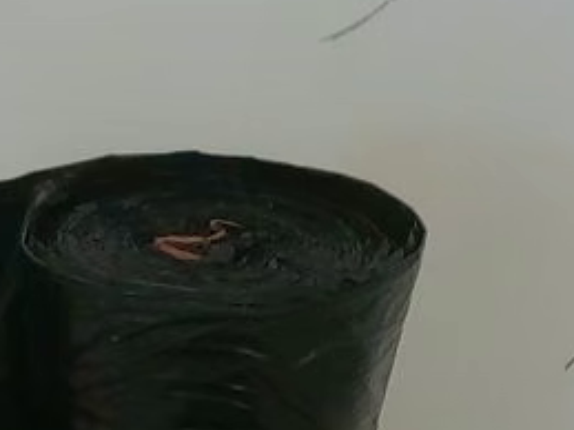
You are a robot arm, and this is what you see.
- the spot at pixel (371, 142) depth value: 20.9 centimeters.
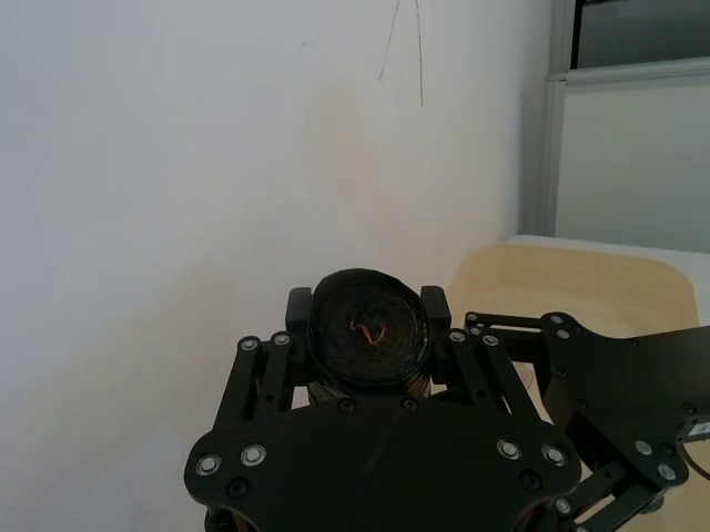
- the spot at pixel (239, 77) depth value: 20.6 centimeters.
